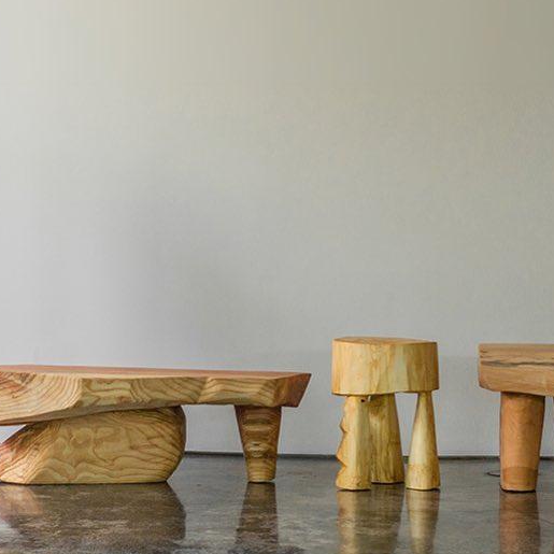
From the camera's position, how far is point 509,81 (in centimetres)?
443

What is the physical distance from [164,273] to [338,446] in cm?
80

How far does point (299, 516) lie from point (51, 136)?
176cm

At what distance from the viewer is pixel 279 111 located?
14.7ft

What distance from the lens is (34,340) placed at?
462cm

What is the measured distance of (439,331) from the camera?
4.45 meters

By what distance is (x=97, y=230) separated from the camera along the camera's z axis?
181 inches

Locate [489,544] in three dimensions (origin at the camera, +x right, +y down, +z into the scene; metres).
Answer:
(0.48, 0.60, 3.10)

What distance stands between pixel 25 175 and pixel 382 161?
46.6 inches

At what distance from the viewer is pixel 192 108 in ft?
14.9

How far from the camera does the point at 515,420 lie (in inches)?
153

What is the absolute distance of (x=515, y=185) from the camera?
4.43m

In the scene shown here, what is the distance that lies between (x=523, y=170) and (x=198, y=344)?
120cm

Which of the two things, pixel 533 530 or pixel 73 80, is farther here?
pixel 73 80

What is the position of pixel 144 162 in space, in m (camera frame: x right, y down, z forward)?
(-0.43, -0.37, 4.56)

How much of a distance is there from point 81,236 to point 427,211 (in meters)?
1.14

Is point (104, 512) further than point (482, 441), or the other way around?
point (482, 441)

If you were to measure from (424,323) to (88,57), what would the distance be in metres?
1.40

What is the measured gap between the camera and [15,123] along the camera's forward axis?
4.65 m

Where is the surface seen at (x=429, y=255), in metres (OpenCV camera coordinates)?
(0.49, -0.07, 4.44)

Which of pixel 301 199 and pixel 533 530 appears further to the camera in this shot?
pixel 301 199
